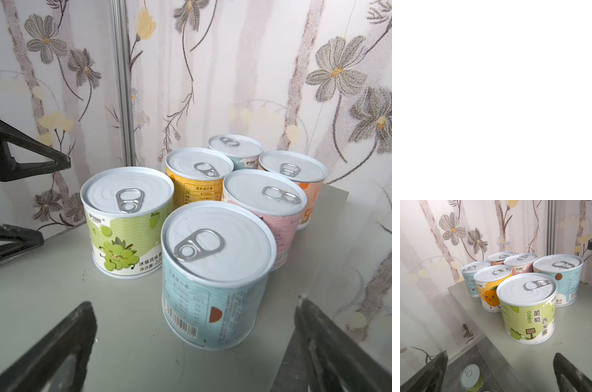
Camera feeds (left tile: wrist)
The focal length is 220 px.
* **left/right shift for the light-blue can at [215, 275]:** Right by 1.3cm.
